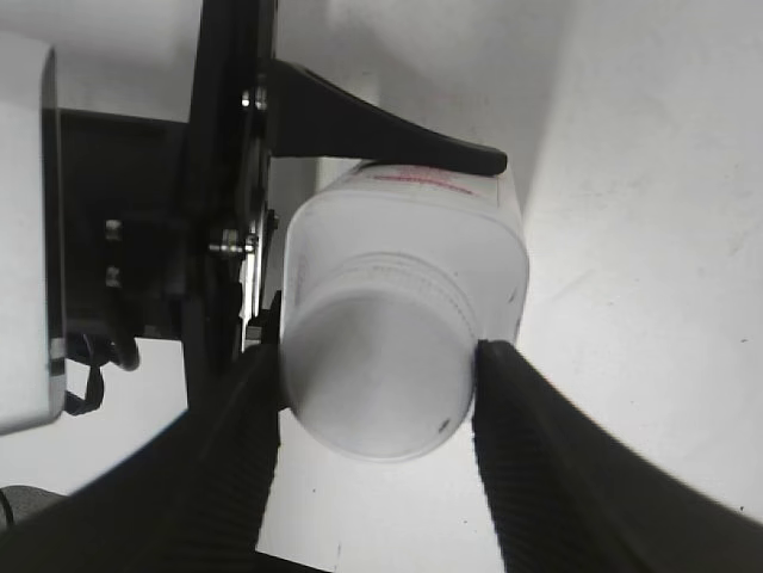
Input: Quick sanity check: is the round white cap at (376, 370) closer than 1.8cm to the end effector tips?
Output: Yes
